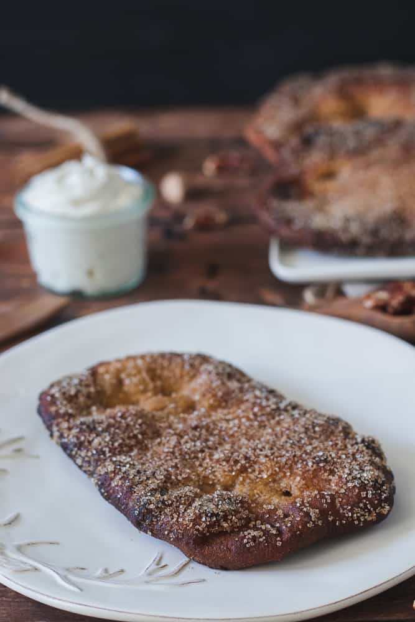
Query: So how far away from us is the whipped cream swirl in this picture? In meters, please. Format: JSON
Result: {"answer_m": 0.68}
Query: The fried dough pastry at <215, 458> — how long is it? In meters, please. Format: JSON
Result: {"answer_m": 0.16}
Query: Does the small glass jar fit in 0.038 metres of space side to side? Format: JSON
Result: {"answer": false}
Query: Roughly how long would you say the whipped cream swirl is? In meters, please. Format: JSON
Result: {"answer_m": 0.07}
